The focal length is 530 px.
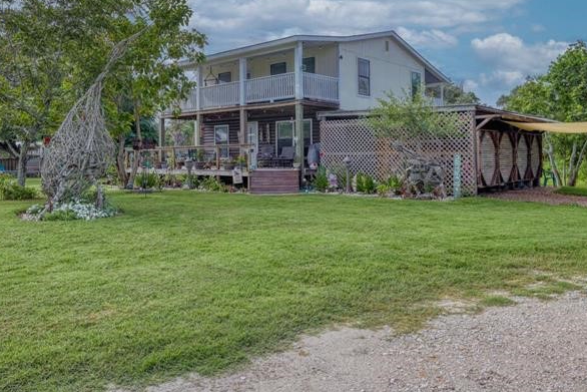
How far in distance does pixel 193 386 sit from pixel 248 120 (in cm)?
1905

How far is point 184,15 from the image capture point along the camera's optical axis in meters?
14.1

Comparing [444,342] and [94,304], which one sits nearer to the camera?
[444,342]

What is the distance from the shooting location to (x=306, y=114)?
19467 millimetres

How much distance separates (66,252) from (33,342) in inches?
130

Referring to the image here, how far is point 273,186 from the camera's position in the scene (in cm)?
1620

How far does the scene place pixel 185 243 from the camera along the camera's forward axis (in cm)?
743

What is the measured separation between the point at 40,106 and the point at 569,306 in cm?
1414

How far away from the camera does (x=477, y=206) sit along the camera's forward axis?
11976 mm

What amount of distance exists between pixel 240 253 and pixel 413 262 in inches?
82.6

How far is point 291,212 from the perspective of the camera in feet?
35.1

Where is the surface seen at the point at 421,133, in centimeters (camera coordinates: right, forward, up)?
(343, 1400, 169)

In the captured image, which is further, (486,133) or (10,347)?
(486,133)

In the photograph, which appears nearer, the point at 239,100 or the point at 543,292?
the point at 543,292

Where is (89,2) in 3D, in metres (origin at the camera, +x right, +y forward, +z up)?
(-5.66, 14.53, 5.40)

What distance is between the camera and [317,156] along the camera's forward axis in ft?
56.9

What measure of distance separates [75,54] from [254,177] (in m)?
6.11

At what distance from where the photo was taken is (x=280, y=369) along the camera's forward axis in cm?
346

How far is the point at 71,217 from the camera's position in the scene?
32.9 feet

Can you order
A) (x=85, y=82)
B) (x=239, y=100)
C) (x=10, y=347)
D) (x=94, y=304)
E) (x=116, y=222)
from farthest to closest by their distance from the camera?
(x=239, y=100) → (x=85, y=82) → (x=116, y=222) → (x=94, y=304) → (x=10, y=347)

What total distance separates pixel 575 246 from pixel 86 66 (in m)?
12.0

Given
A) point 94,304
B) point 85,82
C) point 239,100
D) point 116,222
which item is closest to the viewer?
point 94,304

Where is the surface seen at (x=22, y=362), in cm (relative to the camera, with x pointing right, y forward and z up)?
(-176, 358, -107)
